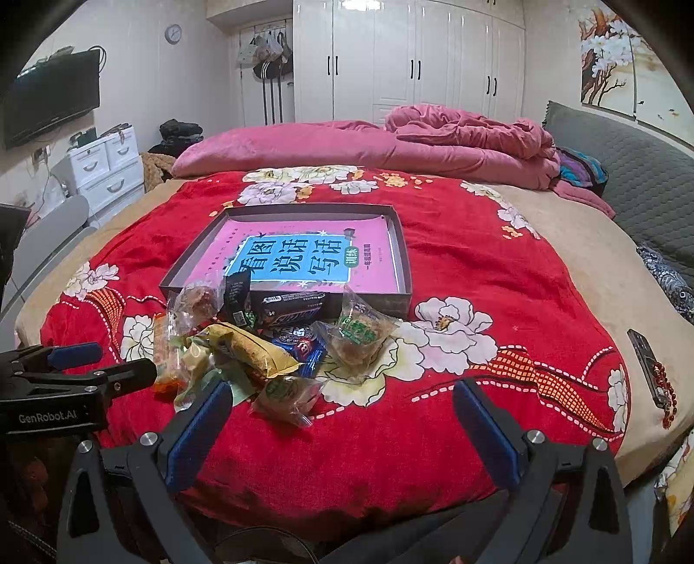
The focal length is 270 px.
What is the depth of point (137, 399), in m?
0.196
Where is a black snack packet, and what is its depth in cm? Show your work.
Pixel: (297, 308)
Opposite edges: (258, 313), (322, 305)
Size in pixels = √((322 − 258)² + (313 − 305)²) = 64 px
Real size ≈ 6.0 cm
Distance from the camera = focal length × real size ÷ size in pixels = 270 × 6.0 ÷ 64 = 25.3 cm
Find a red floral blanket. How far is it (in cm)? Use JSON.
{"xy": [497, 310], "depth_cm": 27.4}
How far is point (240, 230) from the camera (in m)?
0.421
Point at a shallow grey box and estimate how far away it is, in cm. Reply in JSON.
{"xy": [394, 304], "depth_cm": 26.9}
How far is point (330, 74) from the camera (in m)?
1.874
